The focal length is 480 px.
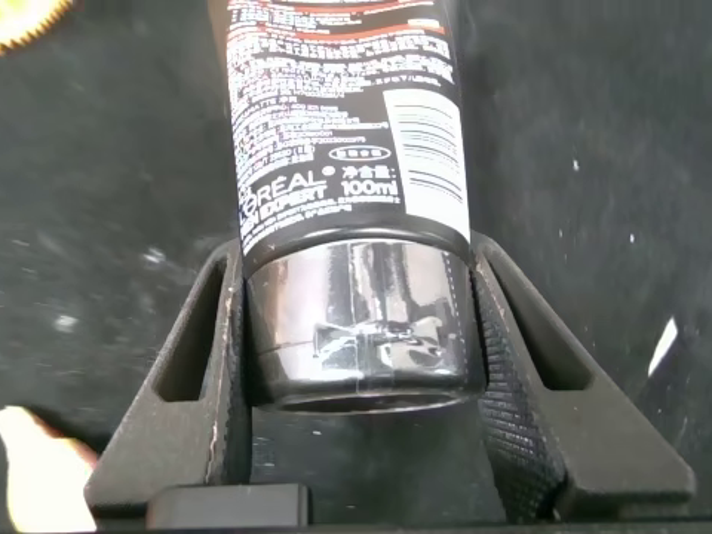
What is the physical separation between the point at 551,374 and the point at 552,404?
0.033 ft

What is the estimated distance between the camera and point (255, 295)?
0.310 feet

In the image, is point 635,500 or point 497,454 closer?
point 635,500

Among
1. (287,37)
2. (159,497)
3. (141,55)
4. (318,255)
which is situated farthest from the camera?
(141,55)

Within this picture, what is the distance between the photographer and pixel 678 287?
0.179 m

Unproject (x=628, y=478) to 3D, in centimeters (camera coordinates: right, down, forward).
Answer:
(3.6, 2.8, 6.7)

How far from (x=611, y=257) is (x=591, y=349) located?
35 mm

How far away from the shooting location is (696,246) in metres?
0.183

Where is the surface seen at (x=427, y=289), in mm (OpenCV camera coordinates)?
(13, 4, 90)

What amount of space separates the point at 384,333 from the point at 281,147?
4.4 centimetres

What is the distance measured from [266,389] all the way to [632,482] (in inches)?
2.23

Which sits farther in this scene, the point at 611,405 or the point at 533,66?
the point at 533,66

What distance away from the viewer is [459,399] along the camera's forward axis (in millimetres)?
94

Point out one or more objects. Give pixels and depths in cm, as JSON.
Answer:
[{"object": "black squeeze tube", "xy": [344, 134], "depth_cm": 10.0}]

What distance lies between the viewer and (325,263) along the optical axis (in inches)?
3.49

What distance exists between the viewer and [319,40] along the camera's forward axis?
0.370 ft

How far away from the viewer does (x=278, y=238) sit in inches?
3.66

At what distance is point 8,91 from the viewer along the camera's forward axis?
18.1cm
